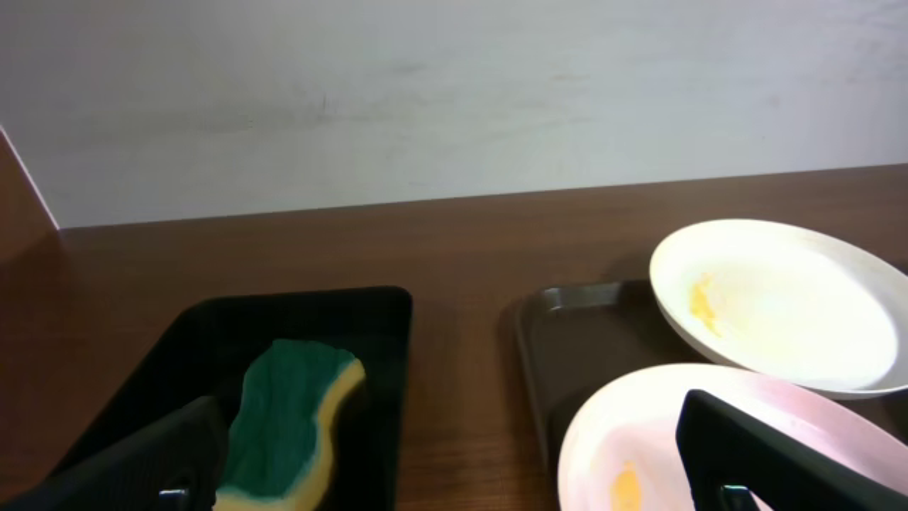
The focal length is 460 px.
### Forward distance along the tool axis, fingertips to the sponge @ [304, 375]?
16.4 cm

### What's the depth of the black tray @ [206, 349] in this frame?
36.8 cm

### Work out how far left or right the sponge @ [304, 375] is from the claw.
left by 9.8 cm

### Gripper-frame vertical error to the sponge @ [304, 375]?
down by 12.9 cm

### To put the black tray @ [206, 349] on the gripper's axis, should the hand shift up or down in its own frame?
down

